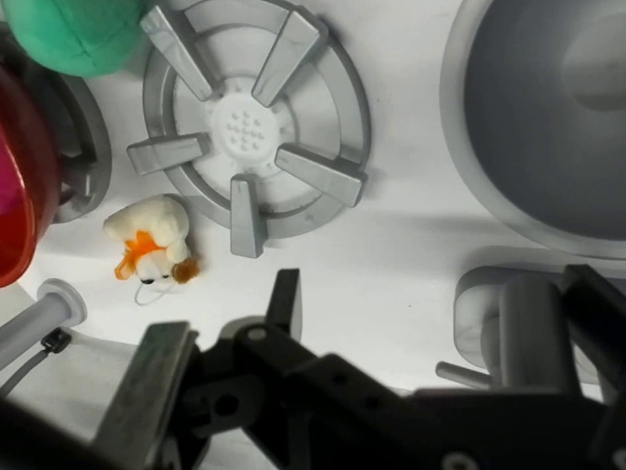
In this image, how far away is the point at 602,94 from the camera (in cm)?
19.9

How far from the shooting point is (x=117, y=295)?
376 millimetres

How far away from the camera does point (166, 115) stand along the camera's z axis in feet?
0.92

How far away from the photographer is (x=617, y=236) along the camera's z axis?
0.21 meters

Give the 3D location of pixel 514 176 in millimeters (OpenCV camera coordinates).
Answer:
(96, -28, 221)

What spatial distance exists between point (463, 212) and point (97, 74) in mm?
196

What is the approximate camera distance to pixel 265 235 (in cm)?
28.8

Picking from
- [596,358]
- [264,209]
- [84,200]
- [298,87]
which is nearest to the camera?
[596,358]

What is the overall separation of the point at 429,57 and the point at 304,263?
139 millimetres

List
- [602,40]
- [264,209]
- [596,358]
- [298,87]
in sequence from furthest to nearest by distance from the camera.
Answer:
[264,209]
[298,87]
[602,40]
[596,358]

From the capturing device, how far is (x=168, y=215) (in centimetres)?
29.3

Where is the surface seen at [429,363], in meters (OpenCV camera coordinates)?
(0.073, 0.080, 0.293)

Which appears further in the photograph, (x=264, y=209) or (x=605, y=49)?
(x=264, y=209)

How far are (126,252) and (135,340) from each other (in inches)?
4.32

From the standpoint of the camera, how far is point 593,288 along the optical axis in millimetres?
135

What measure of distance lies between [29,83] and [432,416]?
29.5cm

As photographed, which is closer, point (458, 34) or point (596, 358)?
point (596, 358)

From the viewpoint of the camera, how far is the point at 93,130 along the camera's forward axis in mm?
301

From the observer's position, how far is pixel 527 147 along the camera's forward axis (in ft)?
0.71

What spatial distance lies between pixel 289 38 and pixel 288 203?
0.301 ft

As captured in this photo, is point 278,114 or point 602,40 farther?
point 278,114

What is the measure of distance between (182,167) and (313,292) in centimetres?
10.9

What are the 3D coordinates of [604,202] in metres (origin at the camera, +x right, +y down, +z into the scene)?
(0.134, -0.015, 0.211)
